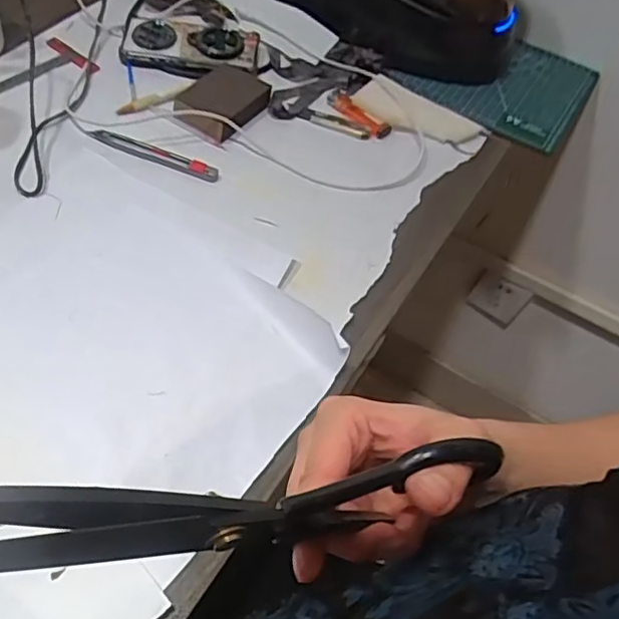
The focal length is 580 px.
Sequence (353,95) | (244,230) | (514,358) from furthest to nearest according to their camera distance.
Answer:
(514,358)
(353,95)
(244,230)

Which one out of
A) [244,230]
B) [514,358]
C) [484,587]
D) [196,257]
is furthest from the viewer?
[514,358]

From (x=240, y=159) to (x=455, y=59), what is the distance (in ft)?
1.178

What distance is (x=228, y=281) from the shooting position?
0.514m

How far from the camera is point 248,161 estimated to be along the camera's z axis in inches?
26.06

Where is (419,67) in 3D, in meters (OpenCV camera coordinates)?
(0.129, -0.313, 0.858)

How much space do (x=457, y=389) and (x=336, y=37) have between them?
947 mm

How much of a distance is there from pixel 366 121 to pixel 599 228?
0.471 meters

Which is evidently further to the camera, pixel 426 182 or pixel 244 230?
pixel 426 182

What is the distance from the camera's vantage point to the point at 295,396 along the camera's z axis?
0.458 metres

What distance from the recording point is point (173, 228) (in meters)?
0.562

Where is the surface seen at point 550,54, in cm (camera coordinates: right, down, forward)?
(32.0, -35.4, 97.2)

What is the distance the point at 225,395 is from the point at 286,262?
16.9cm

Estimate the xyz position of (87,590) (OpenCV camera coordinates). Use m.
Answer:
(-0.140, 0.179, 0.328)

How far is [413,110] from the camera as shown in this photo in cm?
78.1

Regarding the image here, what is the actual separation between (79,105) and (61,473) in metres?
0.460

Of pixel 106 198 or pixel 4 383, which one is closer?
pixel 4 383

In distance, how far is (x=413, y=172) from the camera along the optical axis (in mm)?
699

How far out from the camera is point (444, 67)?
2.817 ft

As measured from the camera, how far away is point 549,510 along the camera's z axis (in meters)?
0.265

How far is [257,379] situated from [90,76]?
19.31 inches

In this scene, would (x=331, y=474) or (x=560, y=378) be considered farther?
(x=560, y=378)

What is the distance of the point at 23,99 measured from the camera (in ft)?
2.052
